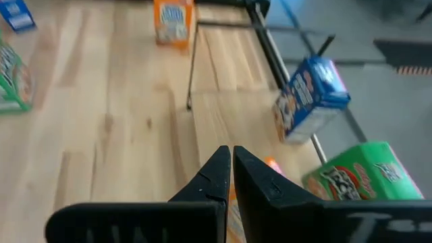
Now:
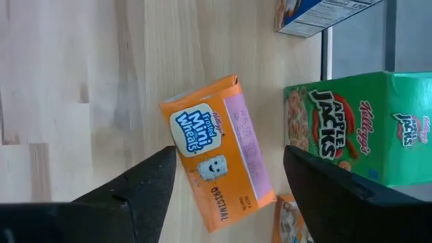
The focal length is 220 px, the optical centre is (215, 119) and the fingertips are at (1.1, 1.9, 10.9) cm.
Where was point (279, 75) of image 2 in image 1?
[295, 171]
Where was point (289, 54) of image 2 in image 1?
[296, 156]
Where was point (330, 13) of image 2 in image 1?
[312, 125]
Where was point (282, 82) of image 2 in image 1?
[298, 174]
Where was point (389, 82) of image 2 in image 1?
[362, 148]
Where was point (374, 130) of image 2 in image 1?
[370, 179]
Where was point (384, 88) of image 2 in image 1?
[361, 151]
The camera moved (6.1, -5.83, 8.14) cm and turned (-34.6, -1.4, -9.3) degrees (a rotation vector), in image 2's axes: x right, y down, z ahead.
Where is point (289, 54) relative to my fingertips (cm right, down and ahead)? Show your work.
Same point in image 1: (296, 156)
Lens distortion: small
With the camera's turn undone = (296, 156) rotated by (34.6, 1.4, 9.3) degrees = (312, 32)
Disparity in x = 312 − 289 = 23 px
Pixels from centre = 312 − 215 = 97 px
Depth = (focal length × move right − pixels from centre × move ahead) ÷ disparity = (220 × 6.1 − 97 × 8.14) ÷ 23 = (1342 − 789.58) ÷ 23 = 552.42 ÷ 23 = 24.0 cm
Right of the camera = (x − centre x) × depth ÷ focal length = (289 − 215) × 24.0 ÷ 220 = 8.1 cm
Down from the camera = (y − centre y) × depth ÷ focal length = (54 − 119) × 24.0 ÷ 220 = -7.1 cm
From the fingertips = (right, down, depth) − fingertips = (8.1, -7.1, 24.0) − (1.1, 1.9, 10.9) = (7.0, -9.0, 13.1) cm
Is that point where the fingertips would close? no
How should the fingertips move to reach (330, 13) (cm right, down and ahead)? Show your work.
Same point in image 1: (312, 125)
Lens distortion: small, but there's too little parallax to triangulate reliably
Depth ≈ 18.3 cm
Right of the camera ≈ 9.7 cm
Down from the camera ≈ -8.9 cm
From the fingertips = (right, down, depth) − fingertips = (9.7, -8.9, 18.3) − (1.1, 1.9, 10.9) = (8.6, -10.8, 7.4) cm
Is that point where the fingertips would close? no
